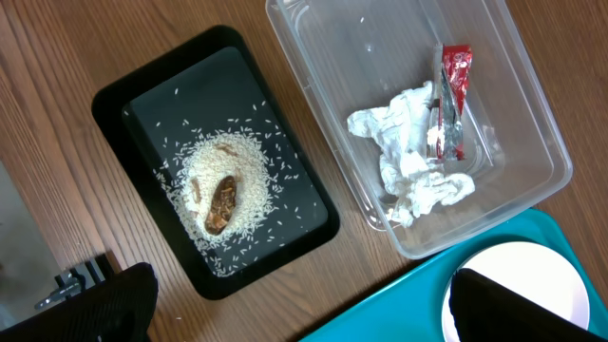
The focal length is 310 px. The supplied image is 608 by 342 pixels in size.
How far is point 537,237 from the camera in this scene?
40.0cm

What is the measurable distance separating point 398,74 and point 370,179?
133 millimetres

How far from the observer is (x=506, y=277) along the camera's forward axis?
1.303 ft

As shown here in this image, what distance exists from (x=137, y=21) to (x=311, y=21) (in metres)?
0.206

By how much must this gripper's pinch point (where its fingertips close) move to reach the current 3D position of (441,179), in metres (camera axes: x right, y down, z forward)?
(0.146, -0.026, 0.233)

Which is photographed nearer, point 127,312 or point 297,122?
point 127,312

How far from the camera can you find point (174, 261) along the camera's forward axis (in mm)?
386

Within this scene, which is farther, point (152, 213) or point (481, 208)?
point (481, 208)

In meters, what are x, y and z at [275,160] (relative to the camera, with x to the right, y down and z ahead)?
(-0.036, -0.015, 0.380)

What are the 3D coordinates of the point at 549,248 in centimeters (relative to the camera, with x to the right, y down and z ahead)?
(31.0, 9.7, 38.8)

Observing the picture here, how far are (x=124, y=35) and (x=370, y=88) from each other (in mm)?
300

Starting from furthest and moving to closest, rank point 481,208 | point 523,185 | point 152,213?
1. point 481,208
2. point 152,213
3. point 523,185

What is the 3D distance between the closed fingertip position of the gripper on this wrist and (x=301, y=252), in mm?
294

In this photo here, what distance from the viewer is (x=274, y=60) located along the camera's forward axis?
37.2 centimetres

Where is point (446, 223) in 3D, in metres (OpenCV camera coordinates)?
(0.179, 0.066, 0.391)

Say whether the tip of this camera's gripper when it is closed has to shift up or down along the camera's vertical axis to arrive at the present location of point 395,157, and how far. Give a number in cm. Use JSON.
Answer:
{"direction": "up", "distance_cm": 5.0}

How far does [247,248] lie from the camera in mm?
388

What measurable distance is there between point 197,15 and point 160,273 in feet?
1.046

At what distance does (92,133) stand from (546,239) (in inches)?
23.24

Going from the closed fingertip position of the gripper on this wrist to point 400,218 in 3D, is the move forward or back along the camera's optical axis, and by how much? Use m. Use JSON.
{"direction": "forward", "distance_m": 0.249}

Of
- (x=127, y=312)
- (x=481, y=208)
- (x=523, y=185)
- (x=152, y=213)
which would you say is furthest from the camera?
(x=481, y=208)

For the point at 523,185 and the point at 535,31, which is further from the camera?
the point at 535,31

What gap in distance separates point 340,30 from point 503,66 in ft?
0.597

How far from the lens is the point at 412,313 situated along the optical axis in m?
0.401

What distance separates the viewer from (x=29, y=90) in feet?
1.193

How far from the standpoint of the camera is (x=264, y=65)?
1.220 feet

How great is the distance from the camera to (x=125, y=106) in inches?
14.43
